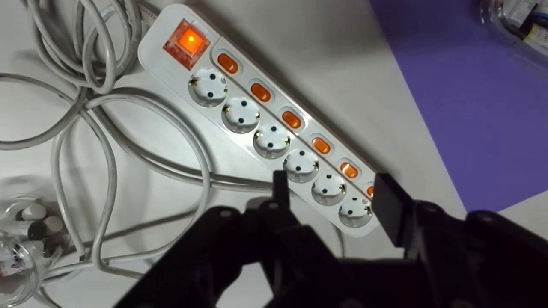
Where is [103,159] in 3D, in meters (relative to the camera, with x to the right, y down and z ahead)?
(-0.206, 0.005, 0.377)

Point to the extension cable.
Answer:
[278,113]

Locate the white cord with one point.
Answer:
(205, 167)

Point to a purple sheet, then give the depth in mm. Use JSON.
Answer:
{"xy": [466, 106], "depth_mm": 348}

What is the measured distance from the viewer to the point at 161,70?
305 mm

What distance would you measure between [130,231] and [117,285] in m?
0.095

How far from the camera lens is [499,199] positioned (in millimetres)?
387

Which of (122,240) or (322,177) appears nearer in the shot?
(322,177)

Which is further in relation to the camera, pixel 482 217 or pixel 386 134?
pixel 386 134

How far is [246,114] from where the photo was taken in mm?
335

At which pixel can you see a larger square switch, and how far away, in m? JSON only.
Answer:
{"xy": [191, 39], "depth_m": 0.296}

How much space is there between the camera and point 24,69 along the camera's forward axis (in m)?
0.341

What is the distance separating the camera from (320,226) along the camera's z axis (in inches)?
15.63

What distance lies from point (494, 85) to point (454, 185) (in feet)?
0.396

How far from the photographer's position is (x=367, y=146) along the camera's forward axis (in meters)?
0.366

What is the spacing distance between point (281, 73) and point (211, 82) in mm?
75

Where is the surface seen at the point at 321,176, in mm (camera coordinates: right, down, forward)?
(50, 23, 346)

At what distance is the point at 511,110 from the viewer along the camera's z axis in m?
0.349

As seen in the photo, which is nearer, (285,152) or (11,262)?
(285,152)

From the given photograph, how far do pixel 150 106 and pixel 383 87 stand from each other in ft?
0.834

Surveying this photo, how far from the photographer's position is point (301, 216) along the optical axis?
39.2cm
